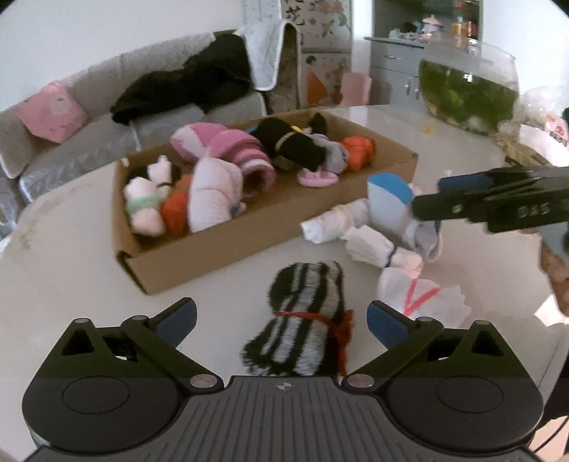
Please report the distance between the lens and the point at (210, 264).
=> Approximately 8.3 inches.
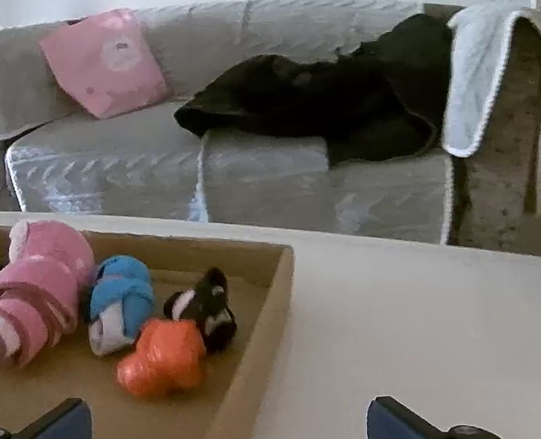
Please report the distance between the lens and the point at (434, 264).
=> Approximately 18.4 inches.
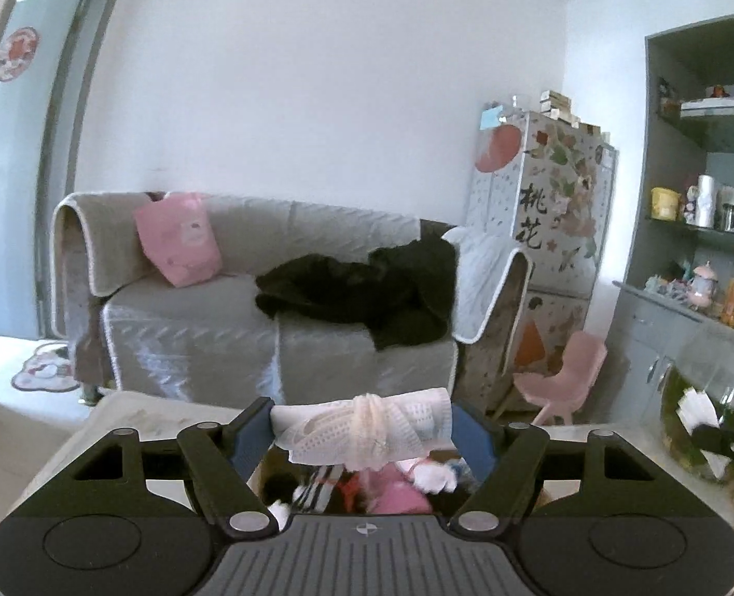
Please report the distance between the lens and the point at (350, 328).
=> Approximately 47.9 inches.
